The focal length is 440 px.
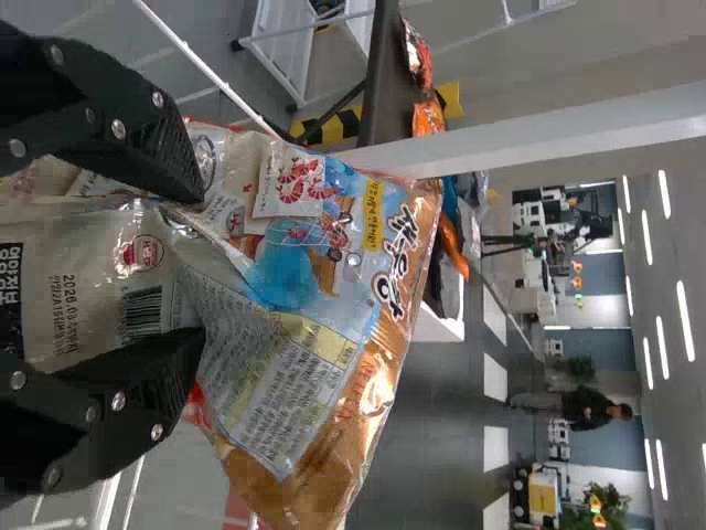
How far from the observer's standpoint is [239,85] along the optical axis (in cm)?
174.5

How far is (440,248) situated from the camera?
1411 millimetres

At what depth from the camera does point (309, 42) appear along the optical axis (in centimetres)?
211.5

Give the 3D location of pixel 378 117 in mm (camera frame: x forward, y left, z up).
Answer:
(1061, -51, 355)

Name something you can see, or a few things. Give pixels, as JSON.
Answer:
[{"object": "shrimp snack bag", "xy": [298, 266]}]

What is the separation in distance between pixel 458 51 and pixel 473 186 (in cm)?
66.1

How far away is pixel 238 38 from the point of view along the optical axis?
1730 millimetres

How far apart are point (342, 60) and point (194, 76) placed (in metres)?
0.74

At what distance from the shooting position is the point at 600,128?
0.528ft

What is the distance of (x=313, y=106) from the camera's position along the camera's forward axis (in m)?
2.02

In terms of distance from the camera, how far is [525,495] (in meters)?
5.64

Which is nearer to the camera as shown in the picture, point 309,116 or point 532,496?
point 309,116

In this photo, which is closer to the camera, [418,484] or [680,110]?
[680,110]

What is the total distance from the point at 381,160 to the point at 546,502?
6645mm

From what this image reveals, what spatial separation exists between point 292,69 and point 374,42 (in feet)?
3.14

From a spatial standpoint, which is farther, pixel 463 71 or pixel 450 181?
pixel 463 71

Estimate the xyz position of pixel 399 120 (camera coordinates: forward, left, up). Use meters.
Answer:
(1.163, -0.112, 0.379)

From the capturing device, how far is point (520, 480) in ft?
18.73
